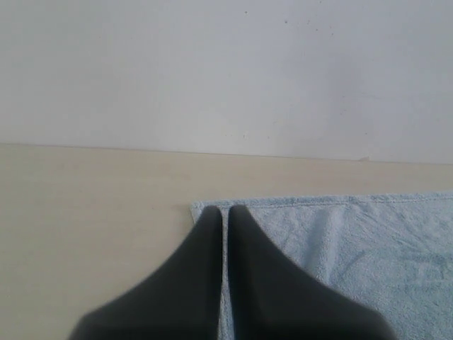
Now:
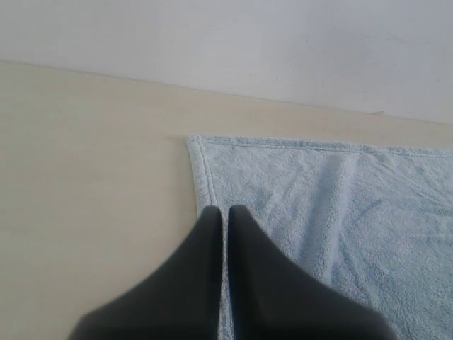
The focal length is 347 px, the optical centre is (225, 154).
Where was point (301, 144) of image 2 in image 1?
[292, 201]
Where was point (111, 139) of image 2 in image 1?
[125, 214]
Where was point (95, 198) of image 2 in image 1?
[116, 275]
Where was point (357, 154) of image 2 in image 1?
[343, 206]
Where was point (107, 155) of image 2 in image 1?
[123, 231]
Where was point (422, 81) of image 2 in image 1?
[398, 129]
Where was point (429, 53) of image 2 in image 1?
[400, 106]
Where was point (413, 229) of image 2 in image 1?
[392, 278]
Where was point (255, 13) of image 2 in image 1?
[242, 87]
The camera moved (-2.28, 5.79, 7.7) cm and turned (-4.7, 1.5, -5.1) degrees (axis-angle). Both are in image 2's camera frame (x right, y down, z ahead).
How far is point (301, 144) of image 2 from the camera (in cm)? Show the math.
Match in image 1: (292, 201)
Lens distortion: small
Without the rotation = (292, 201) rotated by (4.7, -1.5, 5.1) degrees = (279, 177)
Disparity in y = 177 − 144 = 33 px
Pixels from centre = 177 − 154 = 23 px
Depth = (focal length × move down − pixels from centre × move ahead) / disparity = (347 × 5.79 − 23 × 7.7) / 33 = (2009.13 − 177.1) / 33 = 1832.03 / 33 = 55.5 cm
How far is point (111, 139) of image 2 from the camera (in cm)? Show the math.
Match in image 1: (125, 214)
Lens distortion: small
Without the rotation = (125, 214) rotated by (4.7, -1.5, 5.1) degrees = (112, 176)
Disparity in y = 176 − 139 = 37 px
Pixels from centre = 176 − 154 = 22 px
Depth = (focal length × move down − pixels from centre × move ahead) / disparity = (347 × 5.79 − 22 × 7.7) / 37 = (2009.13 − 169.4) / 37 = 1839.73 / 37 = 49.7 cm
